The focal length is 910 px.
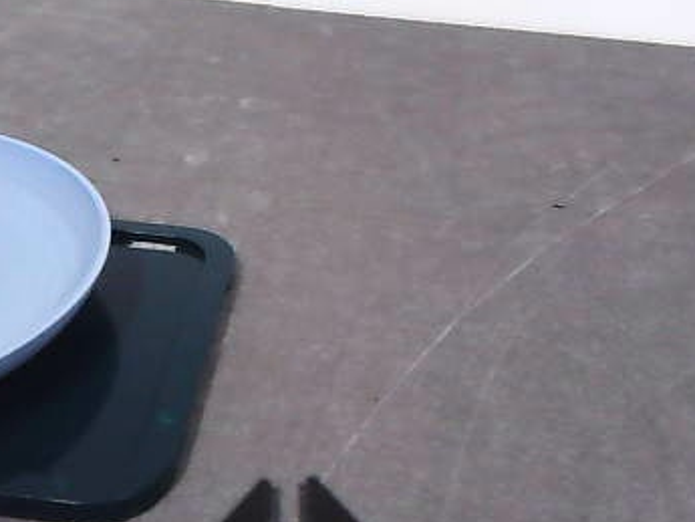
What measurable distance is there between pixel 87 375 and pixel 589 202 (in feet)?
0.92

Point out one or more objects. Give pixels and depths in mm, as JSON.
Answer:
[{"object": "flat black tray", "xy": [117, 412], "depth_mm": 297}]

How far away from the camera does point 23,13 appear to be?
2.096 ft

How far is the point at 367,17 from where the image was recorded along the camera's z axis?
0.71 metres

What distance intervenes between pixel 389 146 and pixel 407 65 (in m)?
0.14

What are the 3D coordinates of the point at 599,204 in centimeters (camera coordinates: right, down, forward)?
(12.9, -2.9, 47.9)

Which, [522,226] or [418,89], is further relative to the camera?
[418,89]

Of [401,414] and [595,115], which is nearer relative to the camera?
[401,414]

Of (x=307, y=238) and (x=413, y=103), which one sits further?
(x=413, y=103)

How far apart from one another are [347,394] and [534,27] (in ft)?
1.55

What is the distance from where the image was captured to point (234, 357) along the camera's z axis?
13.17 inches

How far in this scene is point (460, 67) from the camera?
2.088ft

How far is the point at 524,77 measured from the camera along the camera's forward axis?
0.63 m

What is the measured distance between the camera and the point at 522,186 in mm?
486

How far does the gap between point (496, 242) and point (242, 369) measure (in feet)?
0.51

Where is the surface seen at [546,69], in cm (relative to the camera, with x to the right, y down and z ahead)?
(13.8, -13.3, 65.1)

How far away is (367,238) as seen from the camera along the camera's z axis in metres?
0.42

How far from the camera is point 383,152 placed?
0.51 meters
